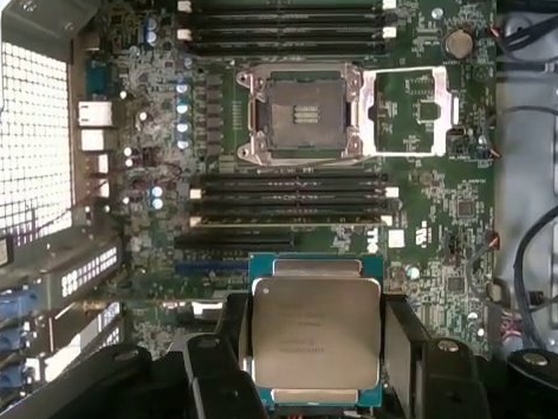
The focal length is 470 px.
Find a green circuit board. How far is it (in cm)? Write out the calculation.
Location: (429, 105)
Edge pixels: (125, 173), (492, 172)
Apparent span = sqrt((492 - 125)**2 + (173 - 172)**2) = 367 px
Real span ~ 28.0 cm
Depth = focal length * real span / apparent span = 470 * 28.0 / 367 = 35.9 cm
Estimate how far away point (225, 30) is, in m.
0.35
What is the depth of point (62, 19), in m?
0.28
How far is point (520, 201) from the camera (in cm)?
37.0
